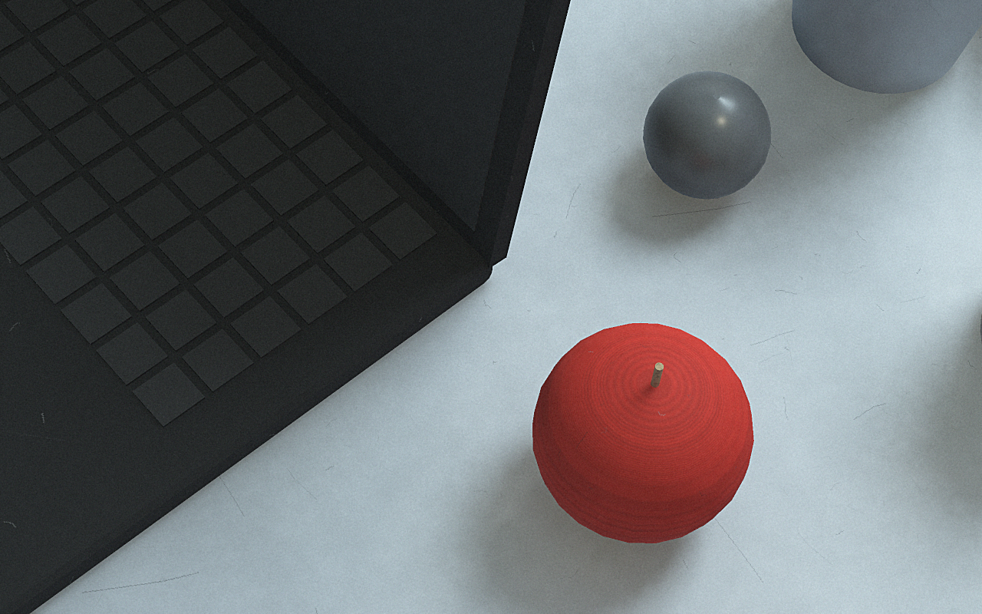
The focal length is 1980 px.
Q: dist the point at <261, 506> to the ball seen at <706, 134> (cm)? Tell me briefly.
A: About 18.7cm.
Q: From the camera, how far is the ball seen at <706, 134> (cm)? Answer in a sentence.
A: I'd estimate 64.3cm.
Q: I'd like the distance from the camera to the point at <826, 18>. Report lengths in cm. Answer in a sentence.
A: Its depth is about 68.1cm.
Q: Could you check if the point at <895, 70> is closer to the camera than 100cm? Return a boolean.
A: true
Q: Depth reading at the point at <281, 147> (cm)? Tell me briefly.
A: 66.4cm, roughly.
